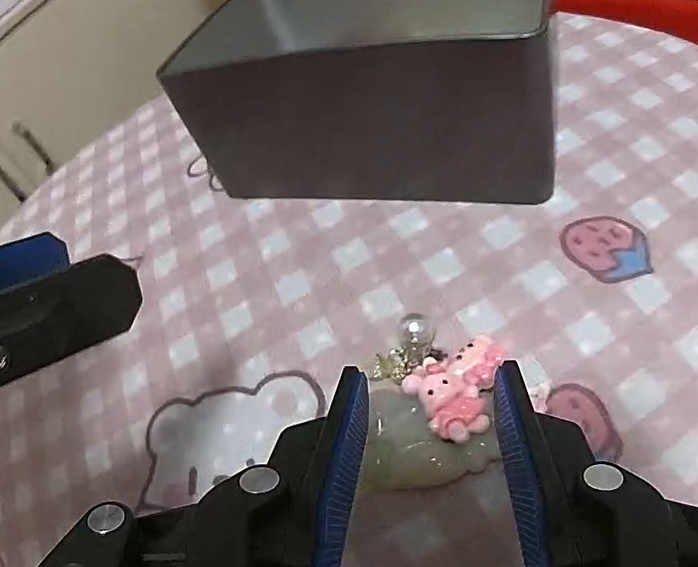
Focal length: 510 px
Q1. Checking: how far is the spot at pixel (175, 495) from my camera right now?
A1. 15.3 cm

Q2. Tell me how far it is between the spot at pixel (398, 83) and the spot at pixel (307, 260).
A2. 7.5 cm

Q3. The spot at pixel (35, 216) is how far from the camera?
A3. 28.7 cm

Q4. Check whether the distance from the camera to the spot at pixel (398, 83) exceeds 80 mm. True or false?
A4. True

